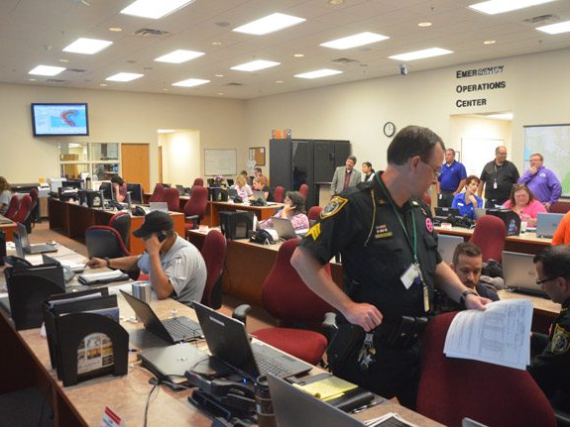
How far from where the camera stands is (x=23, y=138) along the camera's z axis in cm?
1293

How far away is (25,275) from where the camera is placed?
8.36ft

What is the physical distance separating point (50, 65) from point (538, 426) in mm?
11127

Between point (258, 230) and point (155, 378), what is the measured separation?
3643 millimetres

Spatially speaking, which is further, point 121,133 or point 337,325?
point 121,133

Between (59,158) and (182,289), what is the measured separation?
11821 millimetres

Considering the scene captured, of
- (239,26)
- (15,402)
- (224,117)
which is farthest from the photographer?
(224,117)

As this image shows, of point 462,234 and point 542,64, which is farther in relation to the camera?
point 542,64

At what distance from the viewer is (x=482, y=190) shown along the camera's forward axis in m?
9.00

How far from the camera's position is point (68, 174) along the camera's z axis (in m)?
13.9

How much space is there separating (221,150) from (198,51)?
7.44 metres

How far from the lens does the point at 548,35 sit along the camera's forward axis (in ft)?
25.3

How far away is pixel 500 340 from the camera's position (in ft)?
5.26

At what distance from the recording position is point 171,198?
971 centimetres

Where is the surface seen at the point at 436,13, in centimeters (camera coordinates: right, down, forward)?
(198, -262, 657)

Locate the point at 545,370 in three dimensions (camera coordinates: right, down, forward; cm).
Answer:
(112, 67, 217)

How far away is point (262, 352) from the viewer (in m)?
2.07

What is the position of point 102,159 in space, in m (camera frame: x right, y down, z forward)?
(-5.16, -1.54, 14.16)

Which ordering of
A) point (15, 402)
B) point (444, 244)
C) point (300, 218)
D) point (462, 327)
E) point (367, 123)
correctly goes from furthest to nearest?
point (367, 123), point (300, 218), point (444, 244), point (15, 402), point (462, 327)

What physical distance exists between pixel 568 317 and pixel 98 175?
13534 millimetres

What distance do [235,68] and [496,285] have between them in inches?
335

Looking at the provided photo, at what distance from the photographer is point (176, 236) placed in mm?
3390
